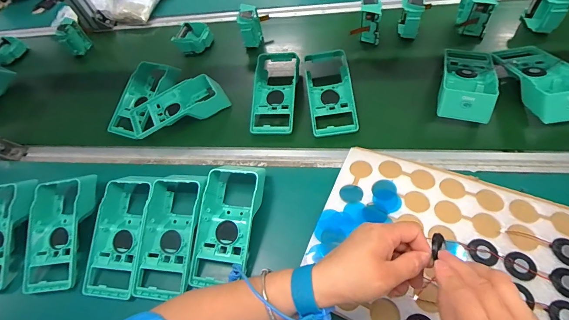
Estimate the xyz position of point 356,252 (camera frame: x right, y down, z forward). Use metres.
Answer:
(0.065, 0.083, 0.276)

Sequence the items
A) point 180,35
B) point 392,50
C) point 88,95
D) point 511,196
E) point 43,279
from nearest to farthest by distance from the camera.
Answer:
point 511,196, point 43,279, point 392,50, point 180,35, point 88,95

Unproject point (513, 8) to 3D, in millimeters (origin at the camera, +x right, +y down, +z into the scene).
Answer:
(476, -313, 637)

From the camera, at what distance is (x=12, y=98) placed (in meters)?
0.810

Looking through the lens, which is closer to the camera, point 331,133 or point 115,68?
point 331,133

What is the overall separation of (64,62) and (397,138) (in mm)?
872

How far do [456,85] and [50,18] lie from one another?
1269 mm

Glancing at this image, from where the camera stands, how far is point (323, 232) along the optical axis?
1.436 ft

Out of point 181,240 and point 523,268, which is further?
point 181,240

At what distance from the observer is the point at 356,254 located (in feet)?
0.905

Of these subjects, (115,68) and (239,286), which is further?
(115,68)

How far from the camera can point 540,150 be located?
472mm

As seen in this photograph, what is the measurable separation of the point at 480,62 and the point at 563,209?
0.944ft

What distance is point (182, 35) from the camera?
29.79 inches

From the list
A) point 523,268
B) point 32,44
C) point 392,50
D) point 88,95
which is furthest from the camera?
point 32,44

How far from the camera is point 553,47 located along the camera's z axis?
0.579 metres

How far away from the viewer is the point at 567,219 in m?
0.395

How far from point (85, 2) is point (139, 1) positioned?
14.1 centimetres

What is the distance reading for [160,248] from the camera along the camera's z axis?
1.545 feet

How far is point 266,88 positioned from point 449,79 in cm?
33.9

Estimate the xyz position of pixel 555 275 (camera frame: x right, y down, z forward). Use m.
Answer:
(0.319, 0.136, 0.362)

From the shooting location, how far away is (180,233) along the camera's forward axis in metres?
0.467

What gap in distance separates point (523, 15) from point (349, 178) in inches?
20.81
